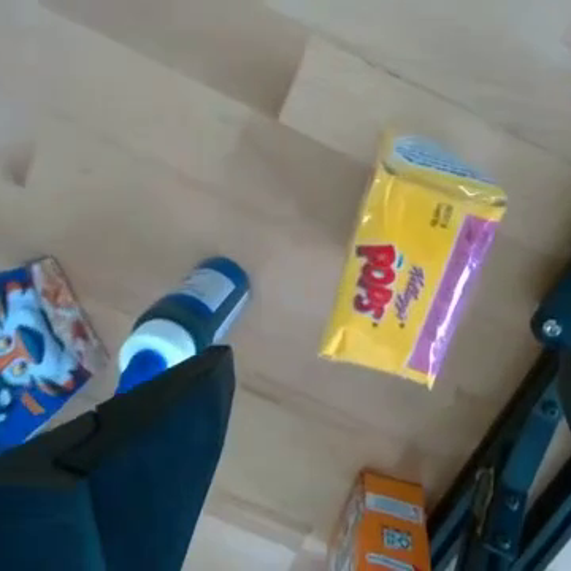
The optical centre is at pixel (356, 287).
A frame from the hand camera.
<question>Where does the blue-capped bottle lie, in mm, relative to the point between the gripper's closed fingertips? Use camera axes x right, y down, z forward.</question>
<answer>(-83, -1, 108)</answer>
